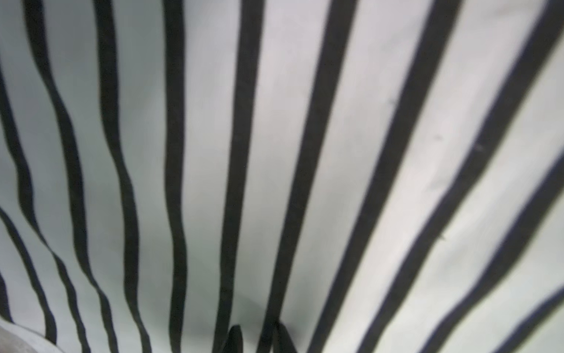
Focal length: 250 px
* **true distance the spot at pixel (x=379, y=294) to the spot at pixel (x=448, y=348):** 30 mm
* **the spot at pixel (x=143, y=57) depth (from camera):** 64 mm
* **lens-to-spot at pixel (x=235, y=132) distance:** 68 mm
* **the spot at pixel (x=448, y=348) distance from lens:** 84 mm
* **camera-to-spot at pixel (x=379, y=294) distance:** 80 mm
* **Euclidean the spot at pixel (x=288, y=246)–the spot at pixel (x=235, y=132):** 36 mm
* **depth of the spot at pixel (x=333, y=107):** 62 mm
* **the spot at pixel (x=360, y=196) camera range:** 69 mm
